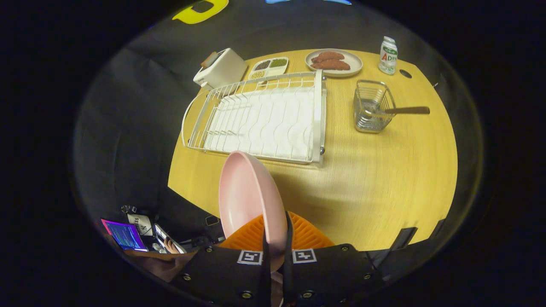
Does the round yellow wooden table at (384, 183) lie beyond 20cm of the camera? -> yep
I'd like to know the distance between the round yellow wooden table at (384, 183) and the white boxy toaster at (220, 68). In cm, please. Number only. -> 62.6
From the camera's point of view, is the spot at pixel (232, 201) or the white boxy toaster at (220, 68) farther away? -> white boxy toaster at (220, 68)
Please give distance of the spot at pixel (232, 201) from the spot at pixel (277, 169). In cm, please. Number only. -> 15.1
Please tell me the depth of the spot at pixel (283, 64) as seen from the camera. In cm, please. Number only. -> 42.2
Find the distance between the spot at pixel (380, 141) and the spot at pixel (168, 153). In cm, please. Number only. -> 111.9
